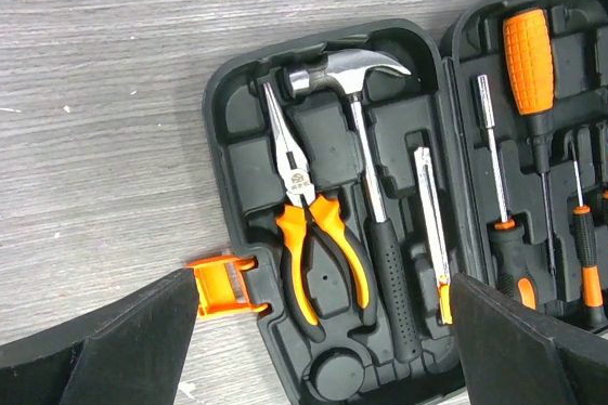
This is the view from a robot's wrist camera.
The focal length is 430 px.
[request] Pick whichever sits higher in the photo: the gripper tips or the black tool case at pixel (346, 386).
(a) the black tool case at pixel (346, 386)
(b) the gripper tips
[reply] (b) the gripper tips
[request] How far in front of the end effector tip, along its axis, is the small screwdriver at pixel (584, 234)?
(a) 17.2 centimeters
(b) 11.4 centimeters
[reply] (b) 11.4 centimeters
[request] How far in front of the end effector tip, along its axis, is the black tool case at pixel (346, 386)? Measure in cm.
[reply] 2.2 centimeters.
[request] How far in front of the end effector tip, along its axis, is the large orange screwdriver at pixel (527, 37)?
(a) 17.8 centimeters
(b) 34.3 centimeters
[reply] (a) 17.8 centimeters
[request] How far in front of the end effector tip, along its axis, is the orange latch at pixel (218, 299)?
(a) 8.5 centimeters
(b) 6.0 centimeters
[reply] (b) 6.0 centimeters
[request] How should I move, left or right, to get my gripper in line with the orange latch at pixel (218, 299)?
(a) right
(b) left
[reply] (b) left
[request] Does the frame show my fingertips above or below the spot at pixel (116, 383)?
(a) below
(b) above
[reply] (b) above
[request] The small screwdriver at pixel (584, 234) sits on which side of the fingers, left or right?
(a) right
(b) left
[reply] (a) right
